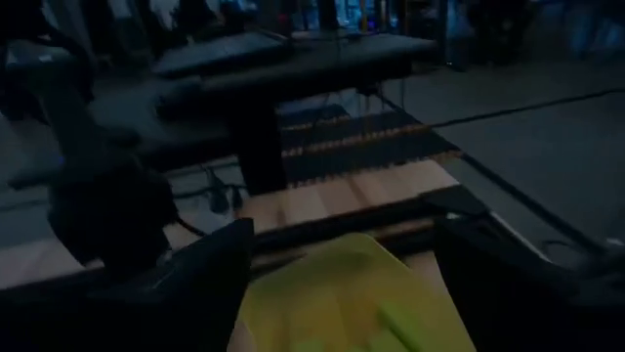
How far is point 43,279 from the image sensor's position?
0.363 m

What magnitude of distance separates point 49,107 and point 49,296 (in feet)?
0.647

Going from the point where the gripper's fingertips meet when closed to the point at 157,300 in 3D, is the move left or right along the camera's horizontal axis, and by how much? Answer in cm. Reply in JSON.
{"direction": "left", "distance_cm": 3.9}

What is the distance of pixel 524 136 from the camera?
227.0 centimetres

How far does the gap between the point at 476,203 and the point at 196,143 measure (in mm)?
432

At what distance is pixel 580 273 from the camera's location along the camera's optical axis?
0.840ft

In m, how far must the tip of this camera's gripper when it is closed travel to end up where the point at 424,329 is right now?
0.179

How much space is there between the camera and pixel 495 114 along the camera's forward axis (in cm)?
263.1

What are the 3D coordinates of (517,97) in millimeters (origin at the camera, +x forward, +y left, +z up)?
(2898, -1863, 743)

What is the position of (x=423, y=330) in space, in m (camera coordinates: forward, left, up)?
(0.241, -0.083, -0.116)

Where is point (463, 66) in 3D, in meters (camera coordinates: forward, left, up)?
(3.849, -1.812, 1.367)

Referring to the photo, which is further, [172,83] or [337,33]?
[337,33]

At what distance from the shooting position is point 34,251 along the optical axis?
1.374 feet

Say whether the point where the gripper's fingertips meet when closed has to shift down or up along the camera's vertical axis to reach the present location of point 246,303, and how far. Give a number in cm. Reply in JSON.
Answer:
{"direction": "down", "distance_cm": 7.6}

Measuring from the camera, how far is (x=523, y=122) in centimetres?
245.2

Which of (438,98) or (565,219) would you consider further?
(438,98)

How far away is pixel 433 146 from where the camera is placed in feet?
7.484

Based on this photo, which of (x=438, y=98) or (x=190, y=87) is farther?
(x=438, y=98)

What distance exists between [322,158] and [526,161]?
1.322 meters

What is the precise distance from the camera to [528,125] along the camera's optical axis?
2392 millimetres

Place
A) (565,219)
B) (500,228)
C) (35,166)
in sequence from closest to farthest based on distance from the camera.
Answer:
1. (500,228)
2. (35,166)
3. (565,219)

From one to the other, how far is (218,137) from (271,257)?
28.1cm

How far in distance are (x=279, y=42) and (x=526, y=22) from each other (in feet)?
14.072

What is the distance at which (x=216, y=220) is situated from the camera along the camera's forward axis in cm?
40.5

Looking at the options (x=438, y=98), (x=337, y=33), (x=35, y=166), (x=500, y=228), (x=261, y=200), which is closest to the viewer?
(x=500, y=228)

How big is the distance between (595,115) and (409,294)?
3.014 meters

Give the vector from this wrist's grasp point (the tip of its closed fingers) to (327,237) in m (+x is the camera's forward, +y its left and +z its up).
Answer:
(0.259, -0.004, -0.050)
